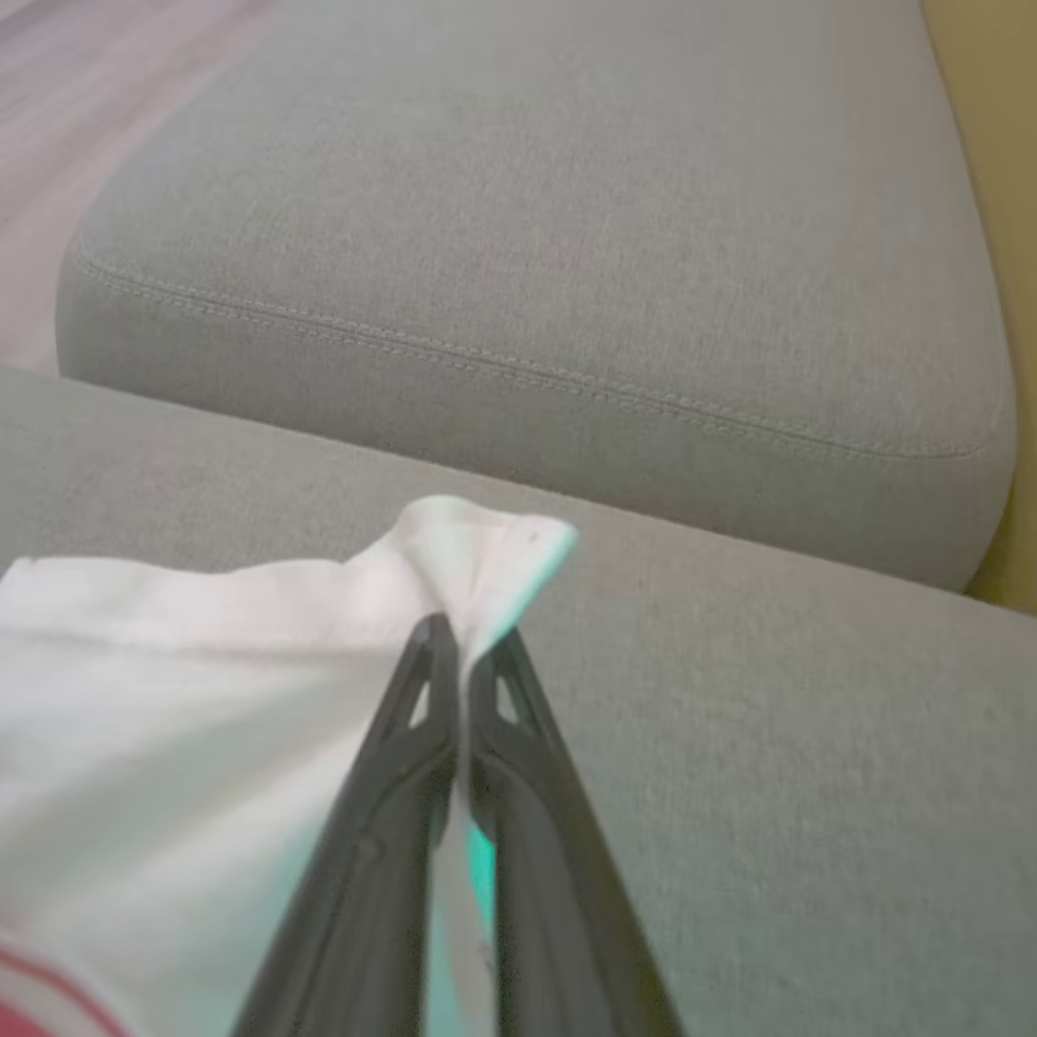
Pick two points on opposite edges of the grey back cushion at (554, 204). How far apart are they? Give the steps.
True size ≈ 50.8 cm
Edges: (182, 115), (998, 311)
Size in the image = √((998 - 182)² + (311 - 115)²) = 839 px
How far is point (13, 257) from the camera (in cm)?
99.9
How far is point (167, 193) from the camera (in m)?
0.42
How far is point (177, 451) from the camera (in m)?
0.28
